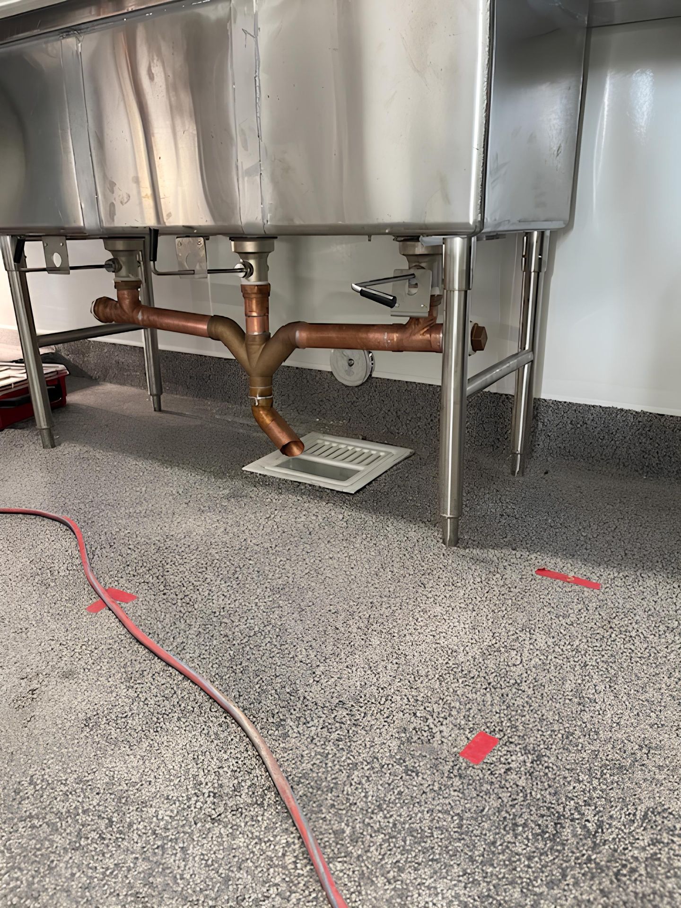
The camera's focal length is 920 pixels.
> I'd like to know the width of the stainless steel sink leg located at 453,380. [centimeters] Digits only.
4
> Longest visible extent of the red tape marker on floor located at 567,579? [centimeters] Digits only.
12
> how wide the horizontal copper pipe located at 371,337 is? [centimeters] Digits only.
5
> Please report the distance between the lens and the copper drain pipe located at 267,346. [centimeters] Digits only.
200
> If you measured the white drain cover plate located at 332,461 with a tape, what would you get along its longest side? [centimeters] Digits only.
39
> length the stainless steel sink leg located at 453,380 please
[centimeters] Digits only.
55
